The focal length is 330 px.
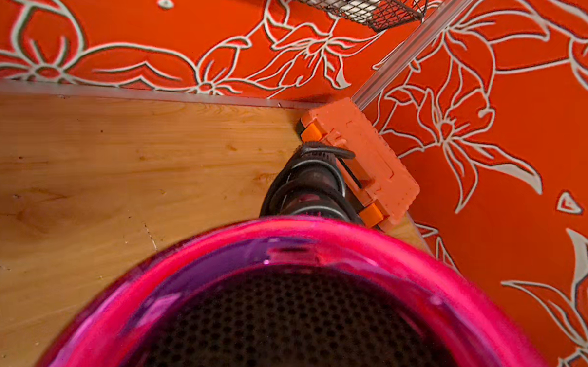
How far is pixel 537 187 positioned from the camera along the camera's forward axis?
662mm

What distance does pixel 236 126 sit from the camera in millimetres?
581

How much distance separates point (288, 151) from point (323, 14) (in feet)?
0.780

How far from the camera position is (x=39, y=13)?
0.345m

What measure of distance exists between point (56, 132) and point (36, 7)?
130 mm

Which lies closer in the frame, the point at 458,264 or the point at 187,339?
the point at 187,339

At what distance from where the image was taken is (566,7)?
595 mm

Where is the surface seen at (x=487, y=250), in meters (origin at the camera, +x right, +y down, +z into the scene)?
(0.429, 0.137, 0.741)

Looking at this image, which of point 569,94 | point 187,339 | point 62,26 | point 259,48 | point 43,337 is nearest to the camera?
point 187,339

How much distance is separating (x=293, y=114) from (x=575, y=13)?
1.790 ft

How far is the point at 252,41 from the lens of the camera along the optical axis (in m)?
0.536

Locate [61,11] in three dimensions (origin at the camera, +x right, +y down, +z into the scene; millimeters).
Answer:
(-262, -181, 355)

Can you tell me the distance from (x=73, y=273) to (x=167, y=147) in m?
0.201

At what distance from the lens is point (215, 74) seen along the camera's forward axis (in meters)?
0.557

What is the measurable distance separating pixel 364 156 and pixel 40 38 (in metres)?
0.547

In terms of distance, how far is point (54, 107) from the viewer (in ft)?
1.327

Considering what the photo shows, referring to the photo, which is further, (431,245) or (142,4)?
(431,245)

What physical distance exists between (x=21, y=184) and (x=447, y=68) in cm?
80.0

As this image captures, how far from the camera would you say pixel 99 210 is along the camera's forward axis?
37.3cm

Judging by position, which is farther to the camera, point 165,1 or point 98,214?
point 165,1

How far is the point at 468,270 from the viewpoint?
77.5 cm

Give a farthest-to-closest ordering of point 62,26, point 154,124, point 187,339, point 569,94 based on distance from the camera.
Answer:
point 569,94 → point 154,124 → point 62,26 → point 187,339

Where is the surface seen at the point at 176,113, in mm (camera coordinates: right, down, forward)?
(-189, -107, 517)
